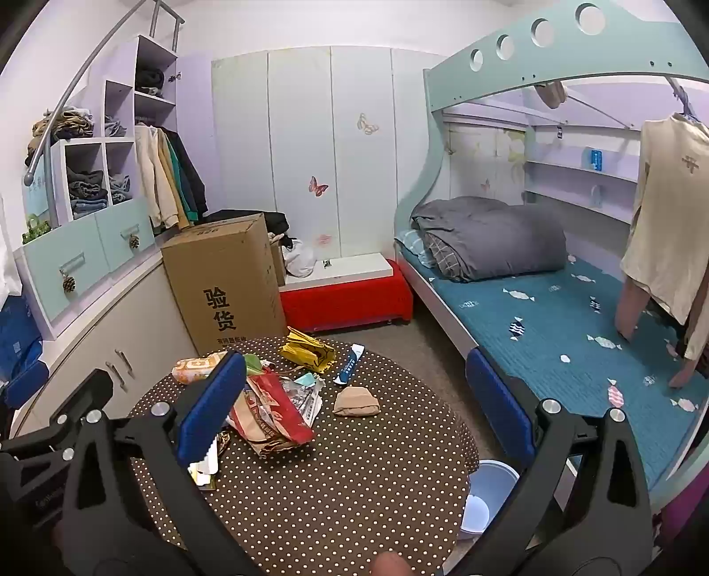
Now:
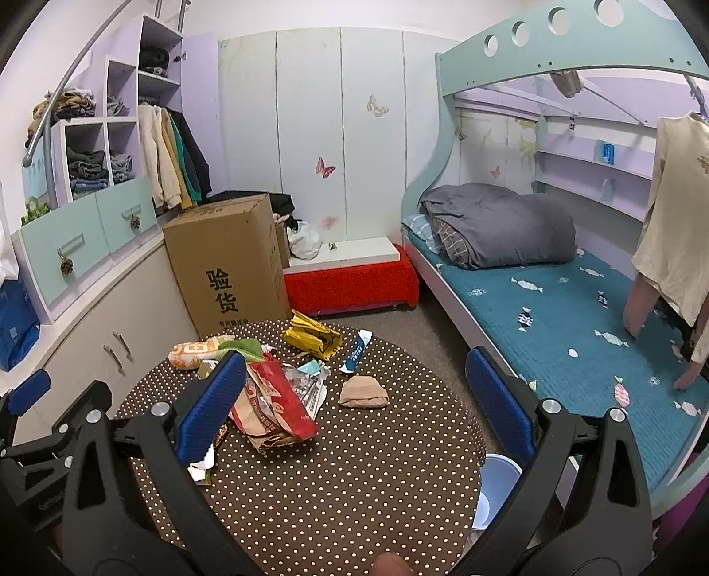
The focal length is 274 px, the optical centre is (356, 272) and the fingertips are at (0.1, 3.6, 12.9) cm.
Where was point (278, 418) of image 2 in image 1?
[277, 425]
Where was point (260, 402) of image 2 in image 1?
[260, 411]
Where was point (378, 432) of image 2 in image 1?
[370, 438]
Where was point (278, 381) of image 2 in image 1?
[276, 392]
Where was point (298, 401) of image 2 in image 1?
[295, 410]
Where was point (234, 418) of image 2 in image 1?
[236, 426]
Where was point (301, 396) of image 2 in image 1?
[298, 405]
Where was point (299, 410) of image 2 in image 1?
[296, 418]
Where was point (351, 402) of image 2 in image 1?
[345, 411]
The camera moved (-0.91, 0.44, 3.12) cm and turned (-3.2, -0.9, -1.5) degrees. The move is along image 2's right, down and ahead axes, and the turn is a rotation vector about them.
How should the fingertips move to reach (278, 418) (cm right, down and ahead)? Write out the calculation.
In image 1: (277, 425)
Lens distortion: too large to triangulate
Depth by eye ~ 25.0 cm
Right of the camera ~ -8.2 cm
Down from the camera ~ 15.4 cm
From the fingertips = (right, down, depth) - fingertips = (-8.2, 15.4, 25.0) - (0.1, 3.6, 12.9) = (-8.3, 11.8, 12.1) cm
Is that point where the fingertips would close? no
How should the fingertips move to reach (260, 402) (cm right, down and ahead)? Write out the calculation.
In image 1: (260, 411)
Lens distortion: too large to triangulate
Depth by eye ~ 26.0 cm
Right of the camera ~ -10.5 cm
Down from the camera ~ 14.2 cm
From the fingertips = (right, down, depth) - fingertips = (-10.5, 14.2, 26.0) - (0.1, 3.6, 12.9) = (-10.6, 10.6, 13.1) cm
Is that point where the fingertips would close? no
